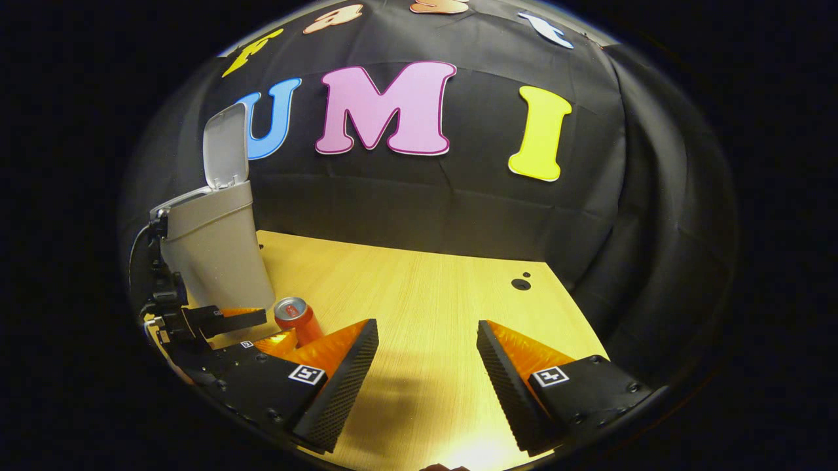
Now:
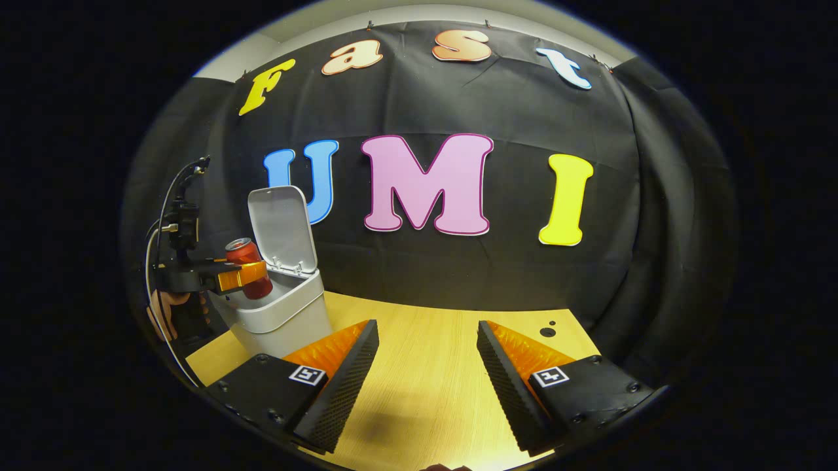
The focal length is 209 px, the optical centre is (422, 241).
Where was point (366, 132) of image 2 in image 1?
[329, 68]
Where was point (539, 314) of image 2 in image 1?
[512, 264]
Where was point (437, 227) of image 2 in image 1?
[390, 147]
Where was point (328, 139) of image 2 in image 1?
[293, 78]
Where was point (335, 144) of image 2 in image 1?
[298, 81]
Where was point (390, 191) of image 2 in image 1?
[343, 114]
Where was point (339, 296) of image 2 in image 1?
[289, 236]
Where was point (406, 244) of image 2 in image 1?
[358, 168]
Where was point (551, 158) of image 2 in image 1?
[522, 89]
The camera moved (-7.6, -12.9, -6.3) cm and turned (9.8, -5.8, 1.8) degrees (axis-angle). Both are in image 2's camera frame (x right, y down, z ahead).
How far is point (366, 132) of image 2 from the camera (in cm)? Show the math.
In image 1: (329, 68)
Lens distortion: too large to triangulate
Estimated depth ≈ 50.2 cm
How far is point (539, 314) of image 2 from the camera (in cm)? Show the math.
In image 1: (512, 264)
Lens distortion: too large to triangulate
Estimated depth ≈ 64.7 cm
